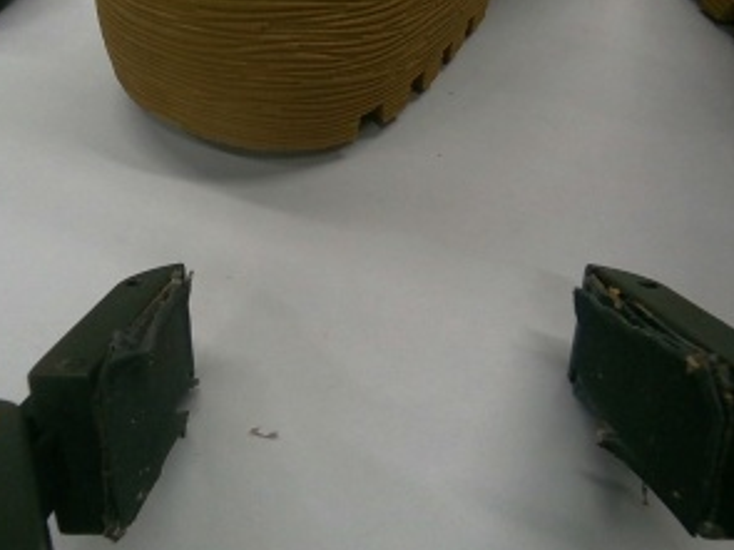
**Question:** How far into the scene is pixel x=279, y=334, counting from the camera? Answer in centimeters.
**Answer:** Approximately 11.1 cm.

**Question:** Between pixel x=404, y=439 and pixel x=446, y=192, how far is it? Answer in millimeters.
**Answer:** Approximately 62 mm.

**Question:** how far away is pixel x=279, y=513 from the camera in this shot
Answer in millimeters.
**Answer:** Approximately 92 mm.

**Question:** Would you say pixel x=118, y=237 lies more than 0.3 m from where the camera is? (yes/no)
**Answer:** No.

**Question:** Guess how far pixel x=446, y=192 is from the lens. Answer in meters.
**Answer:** Approximately 0.135 m.

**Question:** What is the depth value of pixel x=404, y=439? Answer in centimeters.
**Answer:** Approximately 10.0 cm.

